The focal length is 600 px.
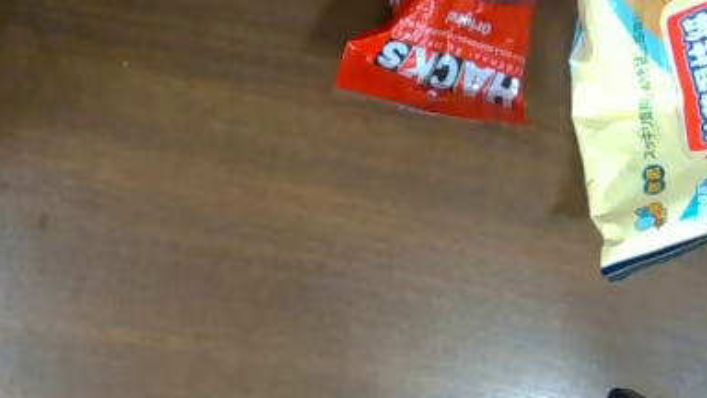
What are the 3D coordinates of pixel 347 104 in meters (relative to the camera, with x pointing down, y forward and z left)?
(-0.059, 0.374, 0.005)

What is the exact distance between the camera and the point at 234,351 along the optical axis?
38.0cm

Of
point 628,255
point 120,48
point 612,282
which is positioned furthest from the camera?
point 612,282

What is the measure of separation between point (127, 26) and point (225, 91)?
6.9 centimetres

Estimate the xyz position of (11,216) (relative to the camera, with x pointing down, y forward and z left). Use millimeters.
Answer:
(11, 353, 211)

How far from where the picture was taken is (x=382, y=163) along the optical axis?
381 mm

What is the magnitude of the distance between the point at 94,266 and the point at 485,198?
25.2cm

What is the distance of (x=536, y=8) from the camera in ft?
1.26

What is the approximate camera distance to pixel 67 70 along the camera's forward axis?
349 mm

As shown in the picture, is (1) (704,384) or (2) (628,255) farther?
(1) (704,384)

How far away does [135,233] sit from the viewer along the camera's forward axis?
364 mm

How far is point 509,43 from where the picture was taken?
0.35 metres

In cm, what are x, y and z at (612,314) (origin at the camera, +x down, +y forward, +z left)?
(7.8, 41.3, -17.3)

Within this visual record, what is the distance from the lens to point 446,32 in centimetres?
34.3

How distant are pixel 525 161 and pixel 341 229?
0.13m

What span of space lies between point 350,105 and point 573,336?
0.705ft

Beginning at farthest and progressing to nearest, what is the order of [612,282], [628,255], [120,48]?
[612,282], [628,255], [120,48]

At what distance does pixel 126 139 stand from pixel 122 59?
0.155ft

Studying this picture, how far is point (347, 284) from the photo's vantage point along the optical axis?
1.266 feet

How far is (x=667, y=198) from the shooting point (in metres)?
0.37

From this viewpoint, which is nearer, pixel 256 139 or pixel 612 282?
pixel 256 139

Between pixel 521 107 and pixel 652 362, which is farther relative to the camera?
pixel 652 362

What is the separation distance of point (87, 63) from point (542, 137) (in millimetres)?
286
